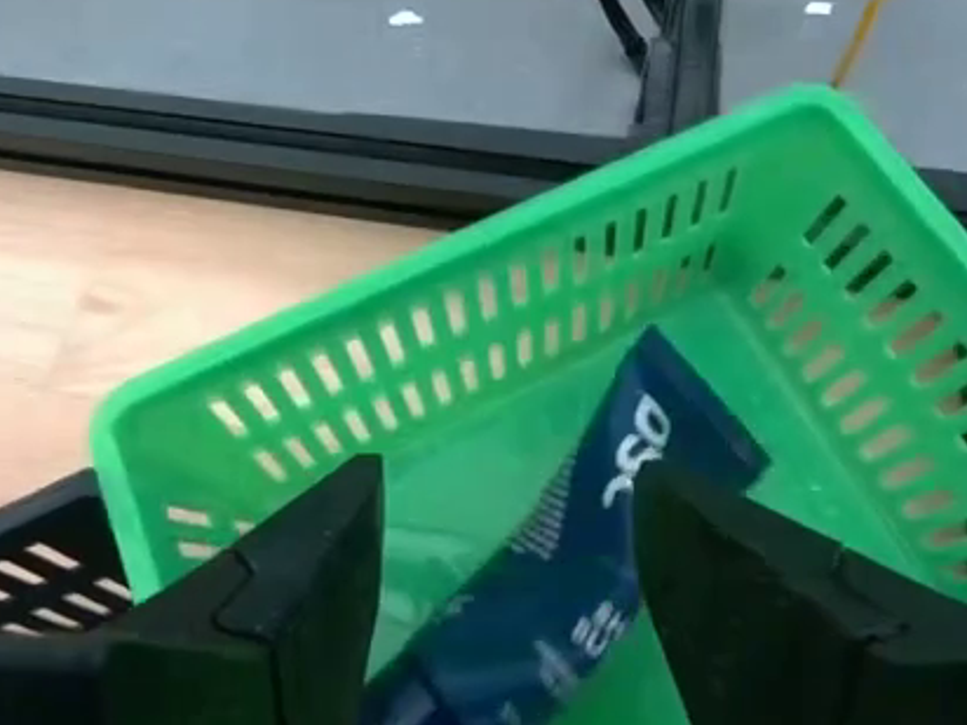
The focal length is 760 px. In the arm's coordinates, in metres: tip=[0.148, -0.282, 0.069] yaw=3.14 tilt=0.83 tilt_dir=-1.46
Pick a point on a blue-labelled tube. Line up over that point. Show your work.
Blue-labelled tube: at (580, 526)
Where the gripper would land: (511, 551)
Offset right in the picture ≈ 0.014 m
Offset up in the picture ≈ 0.004 m
Picture right, in the arm's axes = (cos(yaw), sin(yaw)) = (cos(3.14), sin(3.14)) = (-1.000, 0.002)
Picture up, in the arm's axes = (-sin(yaw), cos(yaw)) = (-0.002, -1.000)
Move = offset right × picture right + offset up × picture up = 0.014 × (-1.000, 0.002) + 0.004 × (-0.002, -1.000) = (-0.014, -0.004) m
New position = tip + move = (0.148, -0.282) + (-0.014, -0.004) = (0.134, -0.286) m
Distance to move = √((-0.014)² + (-0.004)²) = 0.015 m
Lined up before the move (within 0.02 m)? 0.015 < 0.02, so yes
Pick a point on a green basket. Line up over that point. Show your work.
Green basket: at (900, 306)
Where the gripper would land: (511, 551)
Offset right in the picture ≈ 0.080 m
Offset up in the picture ≈ 0.043 m
Picture right, in the arm's axes = (cos(yaw), sin(yaw)) = (cos(3.14), sin(3.14)) = (-1.000, 0.002)
Picture up, in the arm's axes = (-sin(yaw), cos(yaw)) = (-0.002, -1.000)
Move = offset right × picture right + offset up × picture up = 0.080 × (-1.000, 0.002) + 0.043 × (-0.002, -1.000) = (-0.080, -0.043) m
New position = tip + move = (0.148, -0.282) + (-0.080, -0.043) = (0.068, -0.325) m
Distance to move = √((-0.080)² + (-0.043)²) = 0.091 m
Lined up before the move (within 0.02 m)? 0.091 ≥ 0.02, so no
